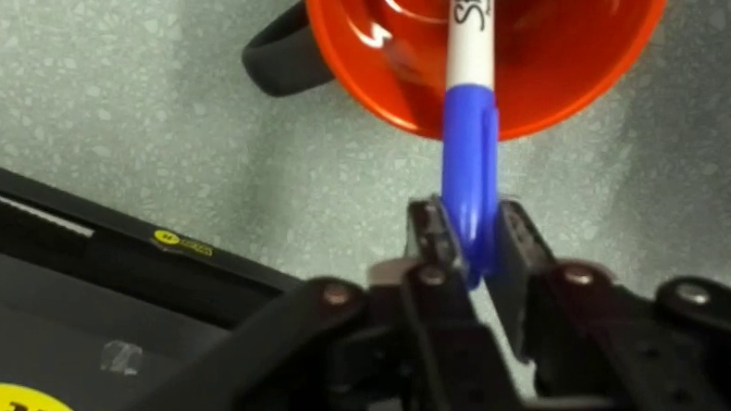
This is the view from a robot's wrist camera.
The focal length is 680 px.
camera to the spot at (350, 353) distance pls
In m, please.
0.118 m.

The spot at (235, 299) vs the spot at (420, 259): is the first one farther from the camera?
Yes.

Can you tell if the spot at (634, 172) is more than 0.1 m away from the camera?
Yes.

